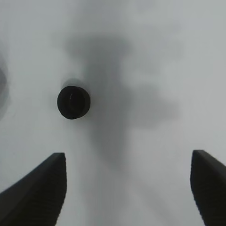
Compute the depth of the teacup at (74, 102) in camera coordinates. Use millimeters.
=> 319 mm
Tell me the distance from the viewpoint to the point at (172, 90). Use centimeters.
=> 30.6 cm
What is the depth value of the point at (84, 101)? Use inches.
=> 12.6 in
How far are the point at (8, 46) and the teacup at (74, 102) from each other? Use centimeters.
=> 16.6 cm
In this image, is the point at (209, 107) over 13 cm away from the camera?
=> yes
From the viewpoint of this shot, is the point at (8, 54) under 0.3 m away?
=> no
